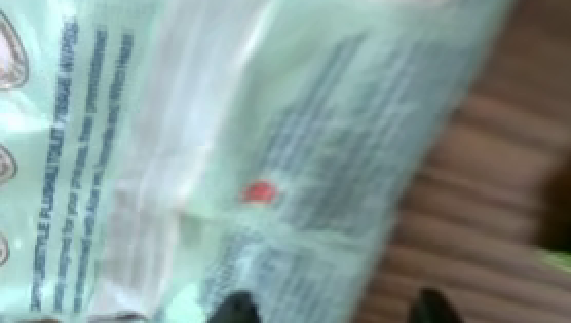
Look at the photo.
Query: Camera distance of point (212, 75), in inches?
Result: 4.6in
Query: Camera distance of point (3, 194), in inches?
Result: 5.2in
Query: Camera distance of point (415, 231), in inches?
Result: 5.4in
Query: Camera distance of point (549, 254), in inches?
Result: 5.5in
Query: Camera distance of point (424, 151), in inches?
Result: 4.9in
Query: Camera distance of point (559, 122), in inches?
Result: 4.7in
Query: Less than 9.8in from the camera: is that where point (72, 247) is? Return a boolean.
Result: True
